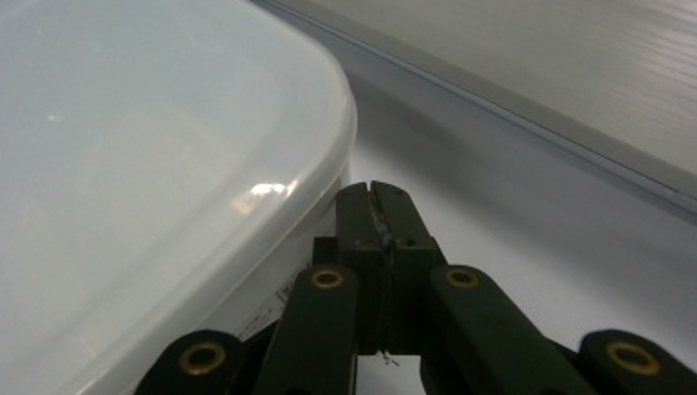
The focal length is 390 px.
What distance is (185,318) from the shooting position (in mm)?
94

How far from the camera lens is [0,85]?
0.19 m

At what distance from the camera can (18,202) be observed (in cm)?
15.6

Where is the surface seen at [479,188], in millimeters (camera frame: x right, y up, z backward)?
(47, 3, -142)

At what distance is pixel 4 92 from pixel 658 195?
28.2cm

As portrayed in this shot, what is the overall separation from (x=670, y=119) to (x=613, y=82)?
2.1cm

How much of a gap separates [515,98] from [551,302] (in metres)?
0.07

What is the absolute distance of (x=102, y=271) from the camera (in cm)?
12.7

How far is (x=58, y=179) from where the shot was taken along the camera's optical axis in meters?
0.16

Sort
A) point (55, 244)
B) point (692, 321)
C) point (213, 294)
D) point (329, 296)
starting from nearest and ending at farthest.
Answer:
1. point (329, 296)
2. point (213, 294)
3. point (692, 321)
4. point (55, 244)

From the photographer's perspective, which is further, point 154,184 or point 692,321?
point 154,184

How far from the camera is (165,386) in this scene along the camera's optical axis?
51 millimetres

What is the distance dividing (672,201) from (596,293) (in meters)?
0.04

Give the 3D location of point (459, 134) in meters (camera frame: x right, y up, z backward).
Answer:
(0.043, 0.025, -0.153)

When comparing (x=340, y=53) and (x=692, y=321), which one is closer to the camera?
(x=692, y=321)

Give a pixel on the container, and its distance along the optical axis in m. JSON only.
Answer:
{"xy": [116, 157], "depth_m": 0.163}

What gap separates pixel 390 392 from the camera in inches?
4.46

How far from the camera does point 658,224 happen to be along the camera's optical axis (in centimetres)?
12.9
